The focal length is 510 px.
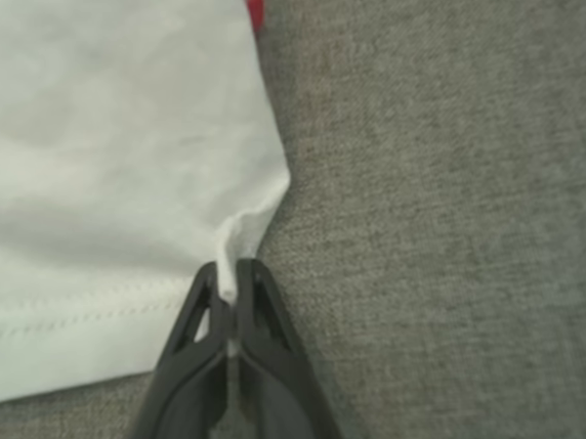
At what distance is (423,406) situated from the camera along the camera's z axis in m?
0.09

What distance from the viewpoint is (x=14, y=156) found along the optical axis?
10.5 cm

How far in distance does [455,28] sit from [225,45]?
46mm

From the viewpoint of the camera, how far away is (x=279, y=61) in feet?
0.37

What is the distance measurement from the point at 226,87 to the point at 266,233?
0.03 m

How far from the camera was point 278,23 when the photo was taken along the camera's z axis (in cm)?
11.7

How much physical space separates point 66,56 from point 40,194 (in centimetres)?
3.1

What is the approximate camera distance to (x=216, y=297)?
8.7 centimetres

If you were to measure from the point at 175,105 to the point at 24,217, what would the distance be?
4.0 centimetres

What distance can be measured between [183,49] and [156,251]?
43 millimetres

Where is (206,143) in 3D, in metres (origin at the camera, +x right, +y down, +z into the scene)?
(-0.018, -0.016, 0.102)

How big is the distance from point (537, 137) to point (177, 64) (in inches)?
2.74

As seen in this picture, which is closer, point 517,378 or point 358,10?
point 517,378

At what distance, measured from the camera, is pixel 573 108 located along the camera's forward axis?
98 millimetres

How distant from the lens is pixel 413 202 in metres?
0.10

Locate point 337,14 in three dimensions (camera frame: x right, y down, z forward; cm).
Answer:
(0.9, -4.5, 11.5)

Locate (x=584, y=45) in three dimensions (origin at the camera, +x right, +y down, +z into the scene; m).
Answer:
(0.053, -0.032, 0.102)

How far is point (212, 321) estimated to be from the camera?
0.08 metres

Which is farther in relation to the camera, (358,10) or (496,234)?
(358,10)

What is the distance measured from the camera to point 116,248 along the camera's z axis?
0.10 meters

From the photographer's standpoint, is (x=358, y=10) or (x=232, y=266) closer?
(x=232, y=266)
